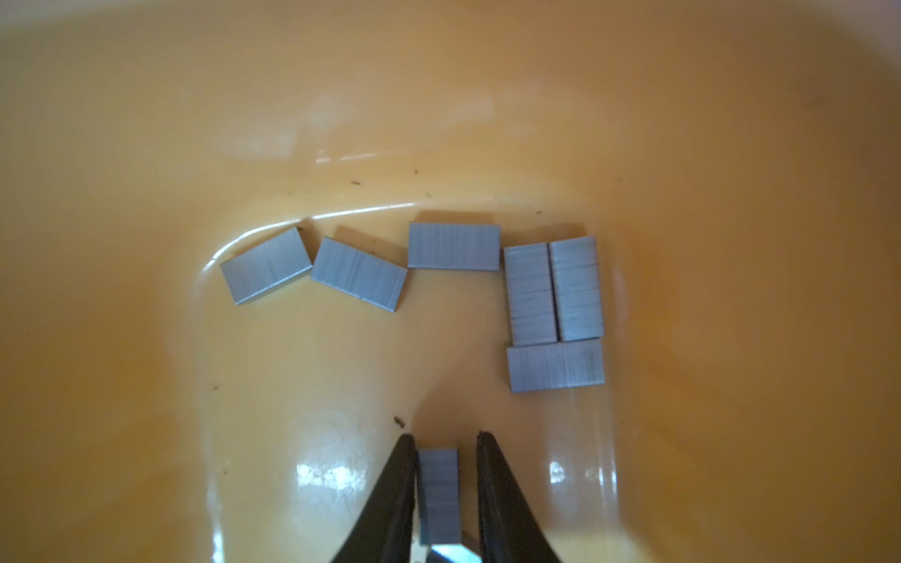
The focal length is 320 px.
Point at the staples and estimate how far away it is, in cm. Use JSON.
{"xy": [453, 247], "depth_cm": 9.1}
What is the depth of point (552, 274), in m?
0.090
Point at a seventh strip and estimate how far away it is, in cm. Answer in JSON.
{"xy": [439, 487], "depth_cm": 9.2}
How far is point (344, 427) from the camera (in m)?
0.096
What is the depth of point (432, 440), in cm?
9.5
